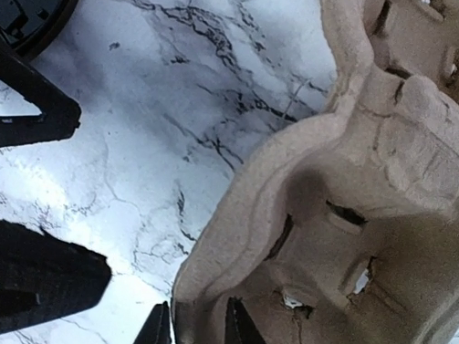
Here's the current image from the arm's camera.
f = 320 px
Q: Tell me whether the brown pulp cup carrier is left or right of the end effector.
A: right
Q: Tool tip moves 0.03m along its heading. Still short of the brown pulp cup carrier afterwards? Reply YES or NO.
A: NO
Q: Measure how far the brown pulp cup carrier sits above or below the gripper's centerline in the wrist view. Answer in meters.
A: 0.038 up
